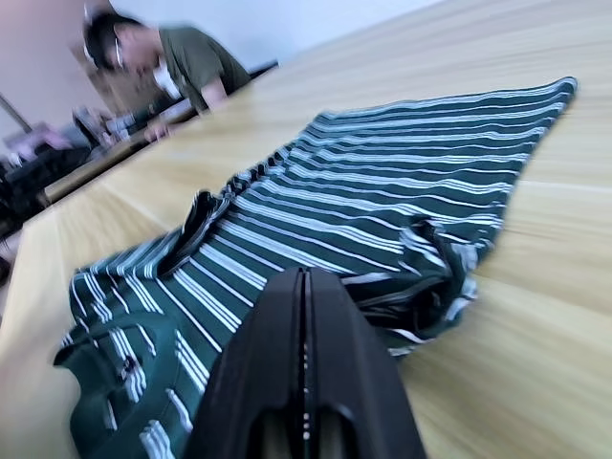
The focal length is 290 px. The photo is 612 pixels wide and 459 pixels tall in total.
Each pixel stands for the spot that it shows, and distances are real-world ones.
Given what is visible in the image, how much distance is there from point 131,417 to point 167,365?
0.033 m

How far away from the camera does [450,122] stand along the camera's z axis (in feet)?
0.895

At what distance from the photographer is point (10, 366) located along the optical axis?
283 millimetres

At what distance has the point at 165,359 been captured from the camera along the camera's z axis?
0.199 m

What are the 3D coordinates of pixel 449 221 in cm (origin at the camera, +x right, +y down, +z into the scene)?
(9.1, -1.7, 18.5)

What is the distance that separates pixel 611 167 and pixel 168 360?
30.3 centimetres

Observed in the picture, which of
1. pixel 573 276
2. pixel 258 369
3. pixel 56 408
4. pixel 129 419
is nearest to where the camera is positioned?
pixel 258 369

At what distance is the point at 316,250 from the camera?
217 millimetres

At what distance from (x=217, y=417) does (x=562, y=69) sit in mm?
382

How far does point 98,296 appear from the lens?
282 mm

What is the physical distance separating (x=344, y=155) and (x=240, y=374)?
0.287 meters

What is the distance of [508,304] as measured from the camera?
14.2cm

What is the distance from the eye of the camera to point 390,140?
11.66 inches

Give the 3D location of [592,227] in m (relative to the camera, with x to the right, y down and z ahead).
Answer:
(0.148, -0.011, 0.149)

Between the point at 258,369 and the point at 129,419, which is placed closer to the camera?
the point at 258,369

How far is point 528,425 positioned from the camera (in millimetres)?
109

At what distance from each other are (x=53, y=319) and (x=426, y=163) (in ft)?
1.347

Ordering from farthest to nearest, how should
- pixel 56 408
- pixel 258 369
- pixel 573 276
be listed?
1. pixel 56 408
2. pixel 573 276
3. pixel 258 369

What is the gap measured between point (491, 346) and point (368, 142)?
0.243 metres

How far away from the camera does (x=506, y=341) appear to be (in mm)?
131

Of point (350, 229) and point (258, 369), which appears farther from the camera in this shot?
point (350, 229)

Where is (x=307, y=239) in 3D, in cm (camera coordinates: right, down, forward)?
(0.1, -0.7, 23.1)

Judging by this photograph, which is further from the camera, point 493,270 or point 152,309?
point 152,309
